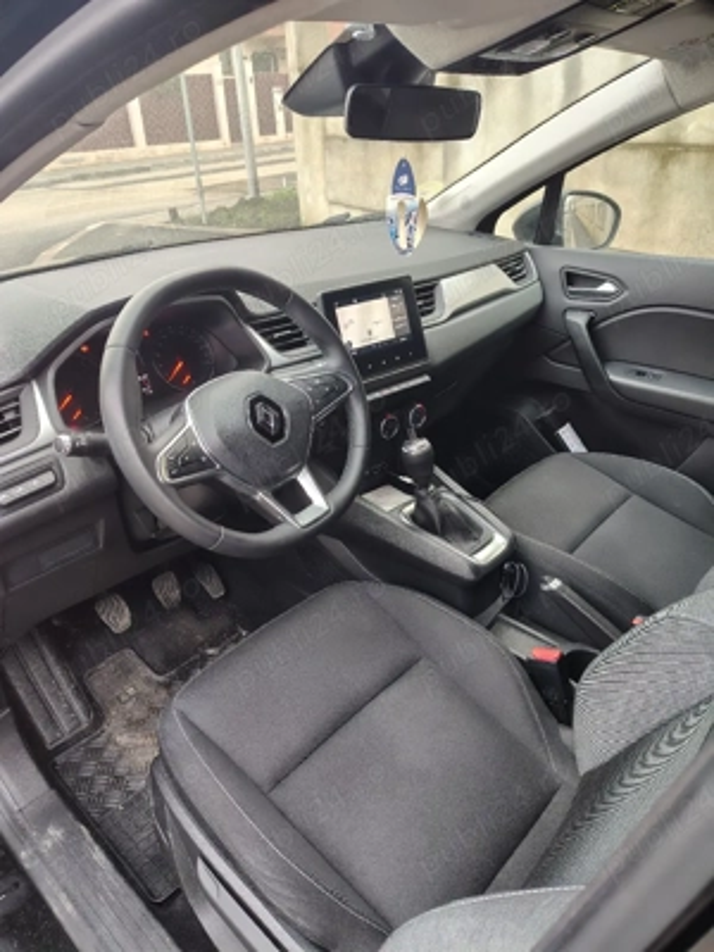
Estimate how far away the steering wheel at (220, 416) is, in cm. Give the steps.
Edge pixels: (234, 267), (234, 558)
Actual size ≈ 36.5 cm
Size in pixels = 558 − 267 = 291 px
Focal length ≈ 660 px
Distance from the camera = focal length × actual size ÷ size in pixels = 660 × 36.5 ÷ 291 = 82.8 cm
